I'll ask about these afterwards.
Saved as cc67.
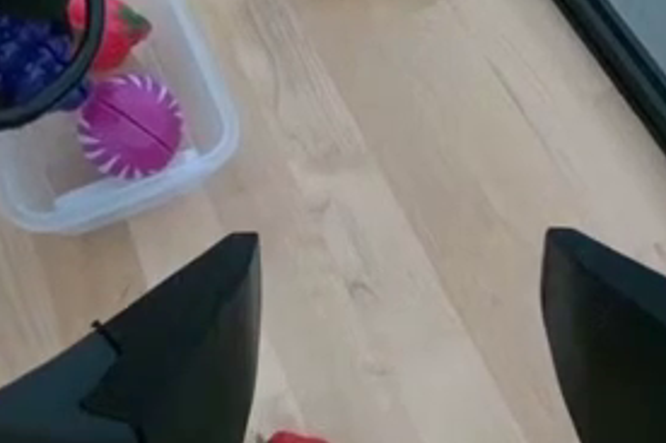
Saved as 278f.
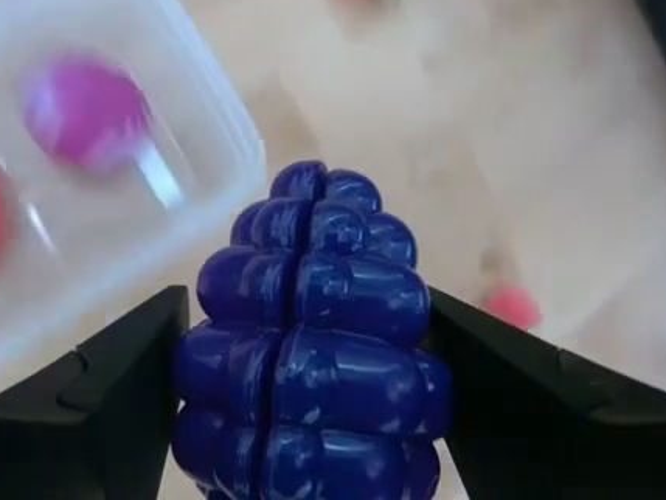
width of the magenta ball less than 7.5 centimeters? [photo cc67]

yes

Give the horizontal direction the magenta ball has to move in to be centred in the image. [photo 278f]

right

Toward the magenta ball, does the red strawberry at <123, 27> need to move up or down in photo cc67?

down

